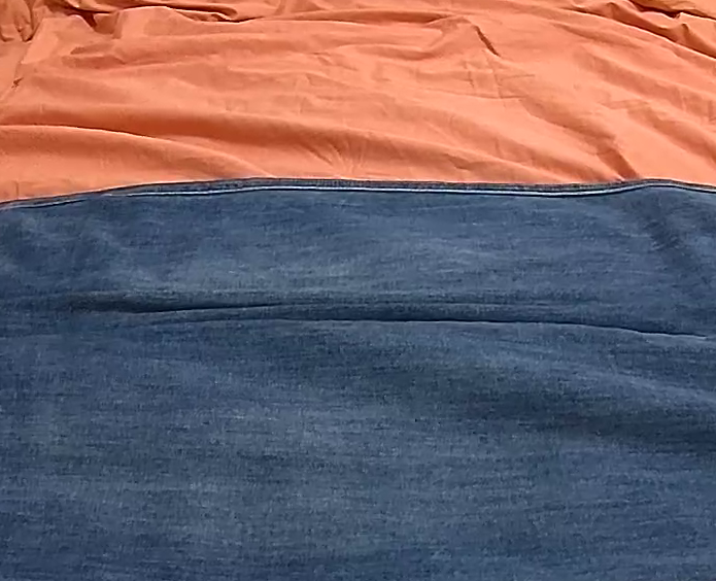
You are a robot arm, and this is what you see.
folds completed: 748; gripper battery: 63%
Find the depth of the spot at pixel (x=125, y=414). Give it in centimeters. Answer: 38.7 centimeters
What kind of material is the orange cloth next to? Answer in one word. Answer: Denim
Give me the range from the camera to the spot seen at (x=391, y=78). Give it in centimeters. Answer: 76.7 centimeters
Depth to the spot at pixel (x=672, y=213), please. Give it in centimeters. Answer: 54.5 centimeters
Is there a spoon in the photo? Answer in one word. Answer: No
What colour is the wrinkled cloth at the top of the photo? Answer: Orange
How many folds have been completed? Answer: 748 folds have been completed.
